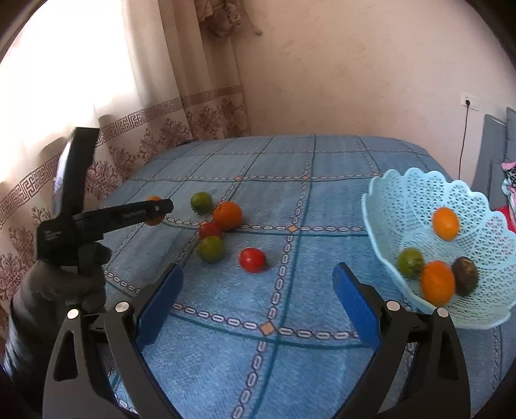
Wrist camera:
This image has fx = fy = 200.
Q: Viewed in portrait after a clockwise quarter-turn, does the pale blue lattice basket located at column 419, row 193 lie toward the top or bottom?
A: Bottom.
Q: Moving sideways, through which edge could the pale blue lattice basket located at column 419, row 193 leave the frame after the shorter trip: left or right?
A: Right.
